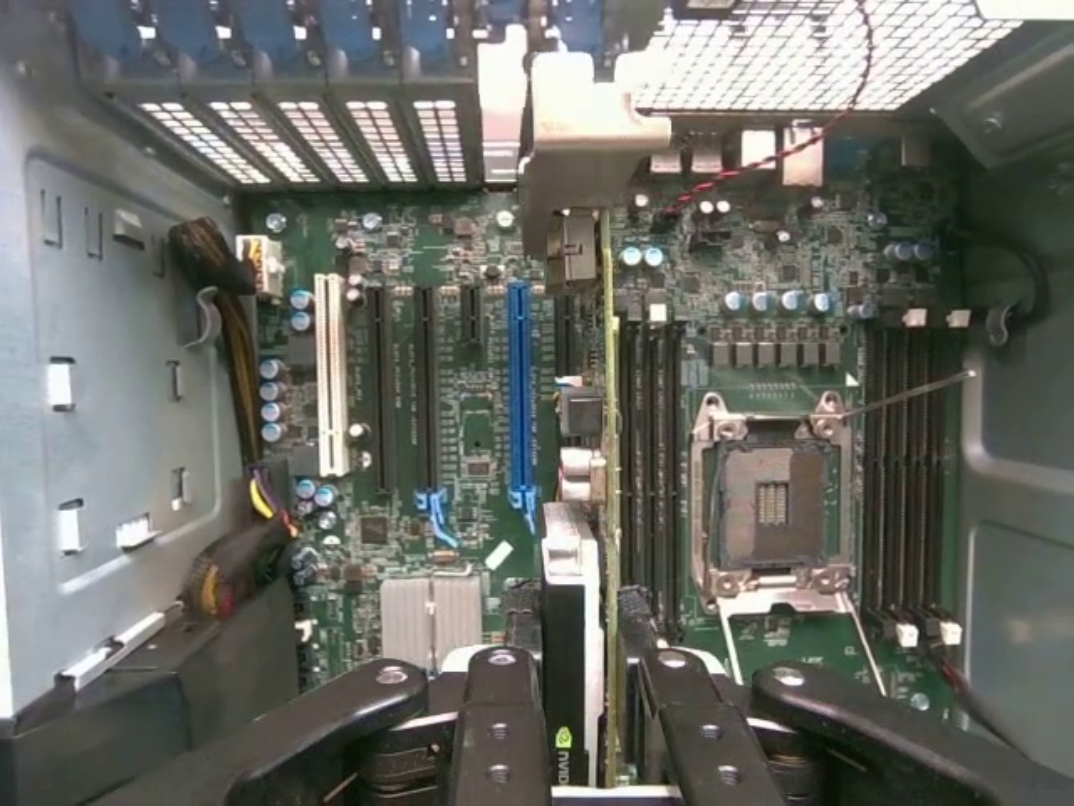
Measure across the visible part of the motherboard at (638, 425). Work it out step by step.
True size ≈ 31.8 cm
Edges: (263, 421), (954, 429)
Apparent size = √((954 - 263)² + (429 - 421)²) = 691 px
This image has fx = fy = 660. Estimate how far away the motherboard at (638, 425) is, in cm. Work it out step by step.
Depth = focal length · true size / apparent size = 660 · 31.8 / 691 = 30.4 cm
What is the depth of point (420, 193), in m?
0.291
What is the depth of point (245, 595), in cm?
24.6
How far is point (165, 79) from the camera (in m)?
0.181
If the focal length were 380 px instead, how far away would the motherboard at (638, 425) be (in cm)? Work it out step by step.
Depth = focal length · true size / apparent size = 380 · 31.8 / 691 = 17.5 cm
